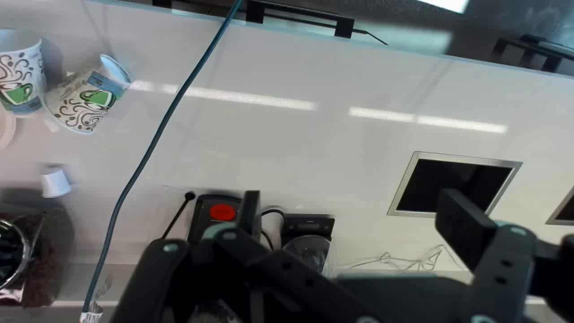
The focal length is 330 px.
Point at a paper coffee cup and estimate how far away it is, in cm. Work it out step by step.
Position in the image: (80, 100)
Opposite edges: (58, 124), (118, 63)
Size in pixels = √((118 − 58)² + (124 − 63)²) = 86 px
Real size ≈ 13.1 cm
Depth = focal length × real size / size in pixels = 330 × 13.1 / 86 = 50.3 cm
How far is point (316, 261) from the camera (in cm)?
81.7
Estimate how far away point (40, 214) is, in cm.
62.4
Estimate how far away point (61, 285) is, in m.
0.71
